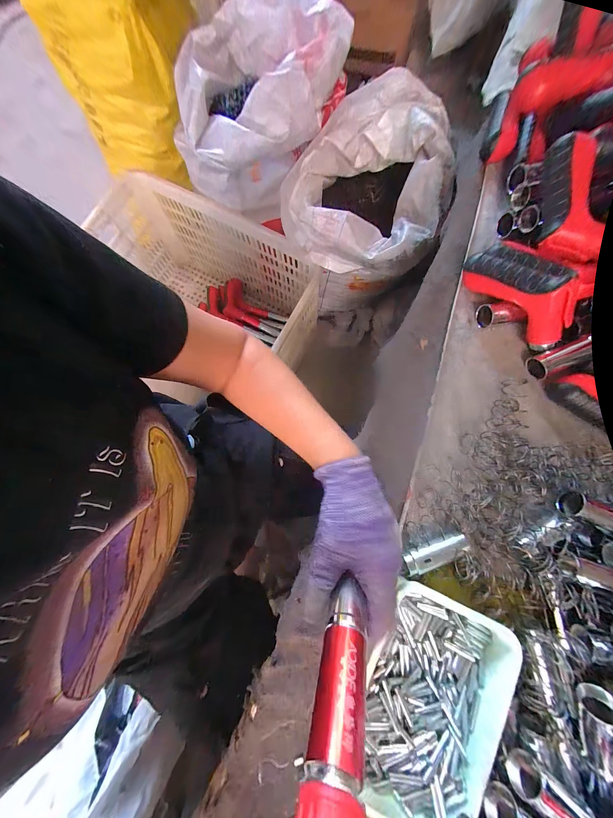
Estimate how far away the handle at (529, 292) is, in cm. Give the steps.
Edges: (470, 257), (569, 328)
True span ≈ 14.4 cm
Span in pixels = √((569 − 470)² + (328 − 257)²) = 122 px
Focal length ≈ 260 px
Depth = focal length × true span / span in pixels = 260 × 14.4 / 122 = 30.7 cm
